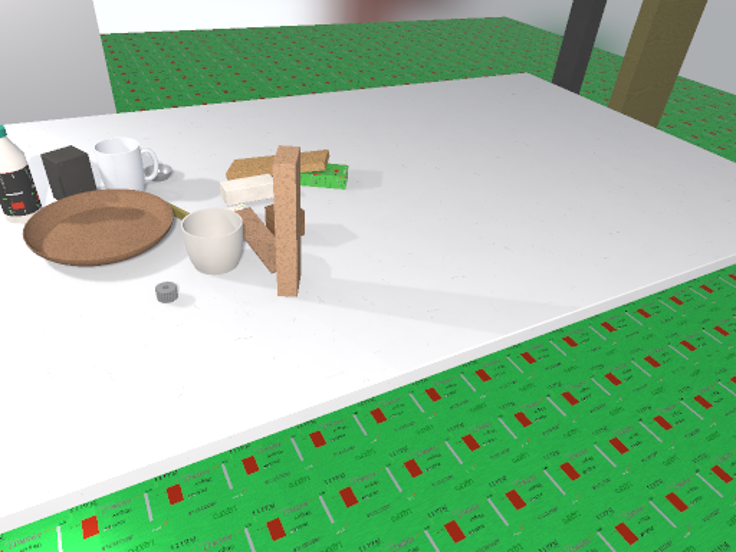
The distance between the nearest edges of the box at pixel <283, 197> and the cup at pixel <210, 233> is 68 millimeters.
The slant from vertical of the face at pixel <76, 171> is 0°.
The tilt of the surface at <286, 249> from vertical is 0°.
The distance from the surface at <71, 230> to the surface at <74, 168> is 130 millimeters.
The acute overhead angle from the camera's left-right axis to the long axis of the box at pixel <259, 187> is 29°.
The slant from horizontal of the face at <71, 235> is 0°.
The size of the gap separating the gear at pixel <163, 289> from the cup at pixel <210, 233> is 54 millimeters.
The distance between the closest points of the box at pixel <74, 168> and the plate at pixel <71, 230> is 18 millimeters.
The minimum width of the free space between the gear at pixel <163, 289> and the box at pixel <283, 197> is 152 millimeters.
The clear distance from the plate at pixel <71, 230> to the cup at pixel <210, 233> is 52 millimeters.
